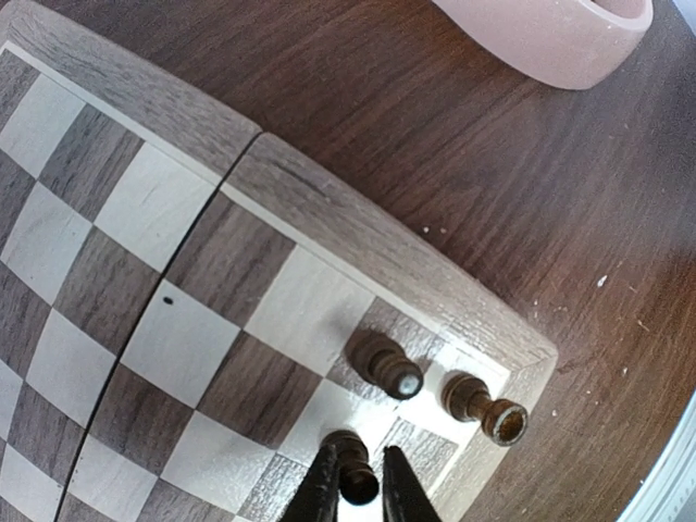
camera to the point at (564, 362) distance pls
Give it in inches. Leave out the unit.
6.5
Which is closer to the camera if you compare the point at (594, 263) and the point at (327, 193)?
point at (327, 193)
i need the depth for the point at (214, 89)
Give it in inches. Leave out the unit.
4.9
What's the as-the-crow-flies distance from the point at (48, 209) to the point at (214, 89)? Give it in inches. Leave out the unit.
3.0
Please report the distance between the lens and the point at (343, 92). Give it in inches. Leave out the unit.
5.4
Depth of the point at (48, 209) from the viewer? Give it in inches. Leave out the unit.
3.5
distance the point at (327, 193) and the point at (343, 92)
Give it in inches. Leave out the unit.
2.2
